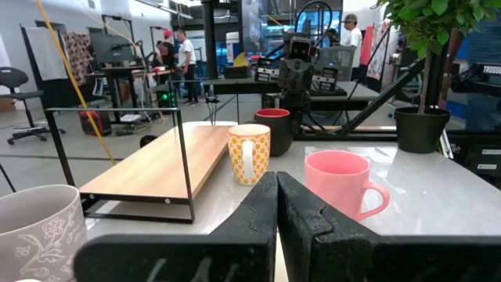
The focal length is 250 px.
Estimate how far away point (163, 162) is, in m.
0.503
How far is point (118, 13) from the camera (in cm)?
435.9
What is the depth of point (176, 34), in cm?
431.1
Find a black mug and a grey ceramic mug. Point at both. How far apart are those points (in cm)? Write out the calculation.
Black mug: at (274, 117), depth ≈ 60.0 cm
Grey ceramic mug: at (42, 223), depth ≈ 26.2 cm
Offset in the image plane ≈ 30.7 cm
Depth offset = 60.0 - 26.2 = 33.8 cm
Distance = √(offset in the image plane² + depth offset²) = √(30.7² + 33.8²) = 45.7 cm
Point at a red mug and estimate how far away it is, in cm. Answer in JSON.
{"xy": [326, 184], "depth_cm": 33.4}
